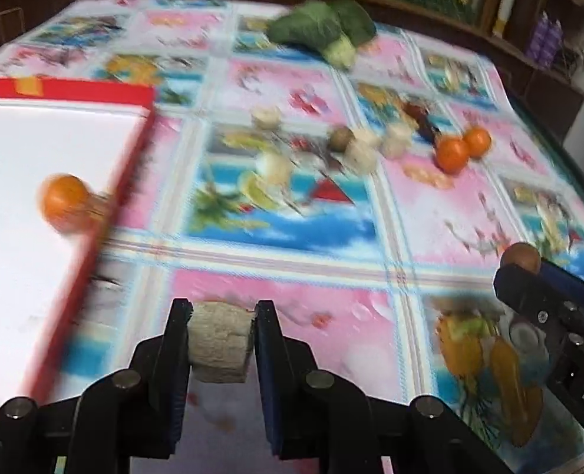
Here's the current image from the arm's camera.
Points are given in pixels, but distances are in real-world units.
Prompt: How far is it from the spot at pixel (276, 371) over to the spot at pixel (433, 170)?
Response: It's about 0.272 m.

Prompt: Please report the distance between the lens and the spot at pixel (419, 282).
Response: Roughly 0.217 m from the viewpoint.

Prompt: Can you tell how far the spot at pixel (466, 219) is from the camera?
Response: The camera is 0.270 m from the spot at pixel (466, 219).

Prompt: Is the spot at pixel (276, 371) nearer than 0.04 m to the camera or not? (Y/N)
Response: N

